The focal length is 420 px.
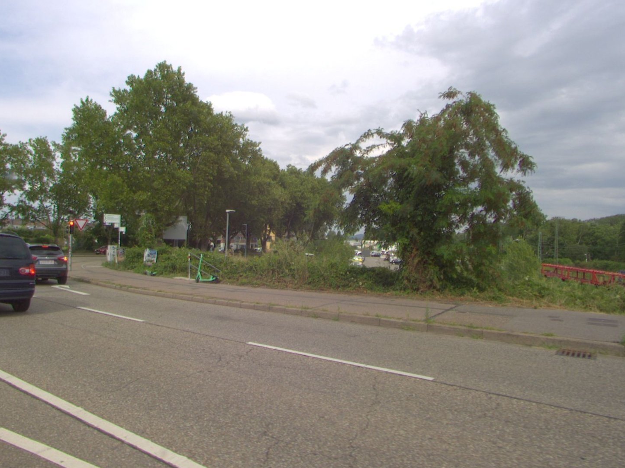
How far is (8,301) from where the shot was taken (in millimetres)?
8963

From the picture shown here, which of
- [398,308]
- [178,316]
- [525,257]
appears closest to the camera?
[178,316]

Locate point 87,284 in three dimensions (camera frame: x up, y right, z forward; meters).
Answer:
(-2.00, -9.33, 16.82)

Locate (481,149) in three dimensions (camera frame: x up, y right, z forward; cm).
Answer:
(194, 398, 1054)

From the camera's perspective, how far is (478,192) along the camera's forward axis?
461 inches

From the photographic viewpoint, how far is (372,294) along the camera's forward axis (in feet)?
42.9

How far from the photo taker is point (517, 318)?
938 centimetres

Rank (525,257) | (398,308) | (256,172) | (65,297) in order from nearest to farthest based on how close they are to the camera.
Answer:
1. (398,308)
2. (65,297)
3. (525,257)
4. (256,172)

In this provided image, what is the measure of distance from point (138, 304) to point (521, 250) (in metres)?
49.2

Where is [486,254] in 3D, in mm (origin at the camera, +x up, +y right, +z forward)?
(-554, 4842, 12414)

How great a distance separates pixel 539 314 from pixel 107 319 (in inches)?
365

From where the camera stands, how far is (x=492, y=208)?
39.2 ft

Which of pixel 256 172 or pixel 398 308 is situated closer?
pixel 398 308

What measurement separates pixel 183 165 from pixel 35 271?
39.5 m

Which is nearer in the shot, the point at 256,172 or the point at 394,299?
the point at 394,299

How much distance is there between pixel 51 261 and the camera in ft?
51.7

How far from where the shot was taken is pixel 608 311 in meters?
10.2

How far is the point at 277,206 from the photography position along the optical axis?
71.9 metres

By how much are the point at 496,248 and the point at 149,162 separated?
38.6 metres

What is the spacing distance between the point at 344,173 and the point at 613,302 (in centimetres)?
730

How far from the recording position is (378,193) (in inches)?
542

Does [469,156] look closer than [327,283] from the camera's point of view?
Yes

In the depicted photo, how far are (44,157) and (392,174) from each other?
2412 inches
